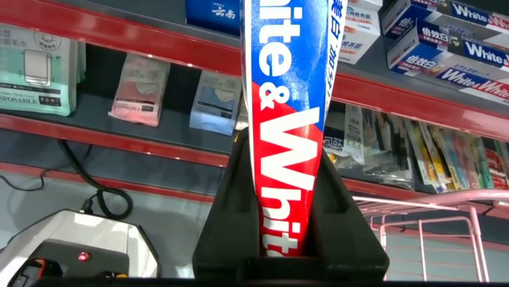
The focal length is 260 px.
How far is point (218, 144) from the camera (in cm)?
70.4
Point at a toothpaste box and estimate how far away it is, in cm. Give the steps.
Pixel: (435, 55)
Edge pixels: (446, 84), (461, 34)
Span in the image = √((461 - 446)² + (84 - 34)²) = 52 px
Actual span ≈ 6.4 cm
Distance from the camera = focal length × actual span / span in the image = 260 × 6.4 / 52 = 32.0 cm
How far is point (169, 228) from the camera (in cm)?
104.2
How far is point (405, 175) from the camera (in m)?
0.772
